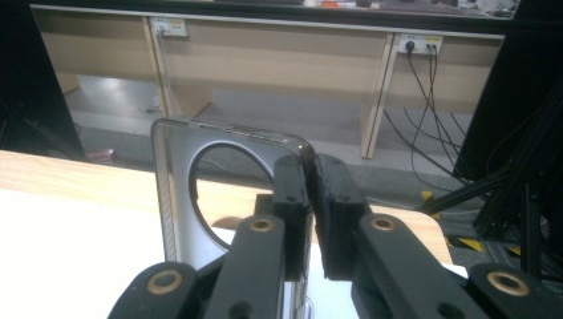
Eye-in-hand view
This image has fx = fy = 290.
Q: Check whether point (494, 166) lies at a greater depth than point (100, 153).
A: no
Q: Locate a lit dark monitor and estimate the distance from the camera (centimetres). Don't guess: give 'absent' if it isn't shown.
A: absent
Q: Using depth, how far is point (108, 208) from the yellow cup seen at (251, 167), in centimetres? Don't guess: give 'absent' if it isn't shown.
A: absent
